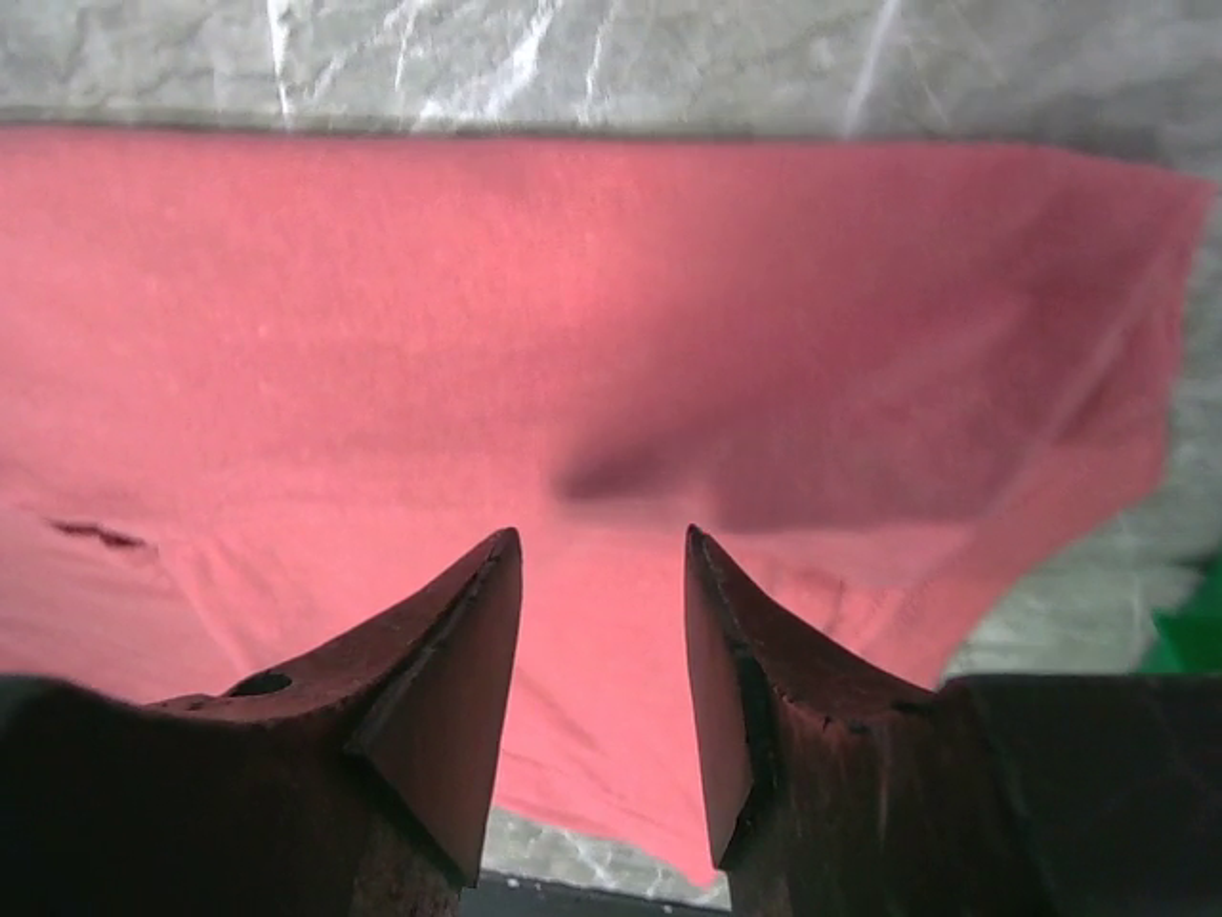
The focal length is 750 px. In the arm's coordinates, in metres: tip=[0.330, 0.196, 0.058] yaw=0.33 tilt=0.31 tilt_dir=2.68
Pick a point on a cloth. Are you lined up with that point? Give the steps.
Cloth: pixel (298, 363)
Going straight down, the gripper lands at: (638, 443)
Gap right in the image: about -0.086 m
Gap up in the image: about 0.011 m
Image right, in the arm's axes = (cos(yaw), sin(yaw)) = (cos(0.33), sin(0.33)) = (0.946, 0.324)
Image up, in the arm's axes = (-sin(yaw), cos(yaw)) = (-0.324, 0.946)
Move = gap right * image right + gap up * image up = -0.086 * (0.946, 0.324) + 0.011 * (-0.324, 0.946) = (-0.085, -0.017) m
New position = tip + move = (0.330, 0.196) + (-0.085, -0.017) = (0.245, 0.179) m
Distance to move = sqrt((-0.085)^2 + (-0.017)^2) = 0.087 m
Lined up (within 0.02 m)? 0.087 >= 0.02, so no
